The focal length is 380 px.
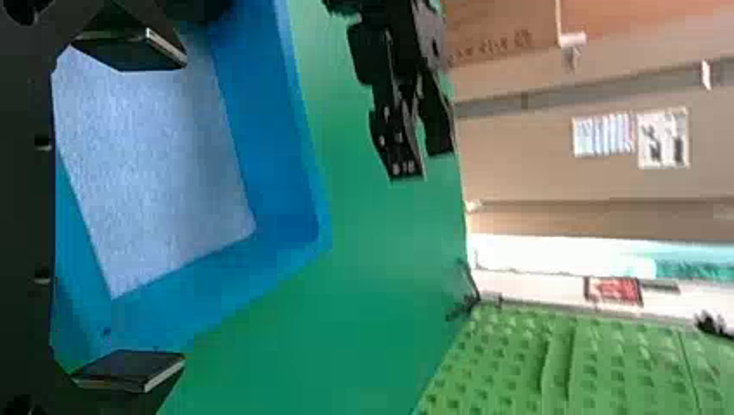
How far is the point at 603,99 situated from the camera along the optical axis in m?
2.120

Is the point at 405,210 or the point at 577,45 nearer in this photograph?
the point at 405,210

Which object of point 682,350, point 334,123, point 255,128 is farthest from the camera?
point 682,350

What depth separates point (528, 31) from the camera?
2.181m

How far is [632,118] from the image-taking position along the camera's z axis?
2070mm

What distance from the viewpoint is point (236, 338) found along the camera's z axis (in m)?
0.428

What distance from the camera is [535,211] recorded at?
2.369 m

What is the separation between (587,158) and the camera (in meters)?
2.203

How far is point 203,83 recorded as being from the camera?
1.247 feet

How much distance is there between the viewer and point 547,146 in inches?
90.00

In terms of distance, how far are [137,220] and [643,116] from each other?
8.173 ft

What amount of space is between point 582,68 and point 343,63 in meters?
2.052

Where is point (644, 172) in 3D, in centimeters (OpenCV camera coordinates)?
(155.8, -22.0, 208.9)

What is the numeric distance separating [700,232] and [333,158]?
2.377 meters

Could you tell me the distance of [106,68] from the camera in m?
0.303

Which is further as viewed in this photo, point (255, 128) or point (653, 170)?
point (653, 170)

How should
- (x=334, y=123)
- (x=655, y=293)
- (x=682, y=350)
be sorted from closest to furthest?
(x=334, y=123)
(x=682, y=350)
(x=655, y=293)

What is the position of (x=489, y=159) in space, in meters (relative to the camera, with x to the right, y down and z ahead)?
(0.790, -0.336, 2.458)

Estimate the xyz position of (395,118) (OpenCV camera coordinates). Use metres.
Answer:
(0.017, -0.061, 0.245)

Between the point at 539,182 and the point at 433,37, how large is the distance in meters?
2.311

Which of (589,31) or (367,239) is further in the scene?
(589,31)

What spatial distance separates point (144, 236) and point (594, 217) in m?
2.460

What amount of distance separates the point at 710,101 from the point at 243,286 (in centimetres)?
253.4
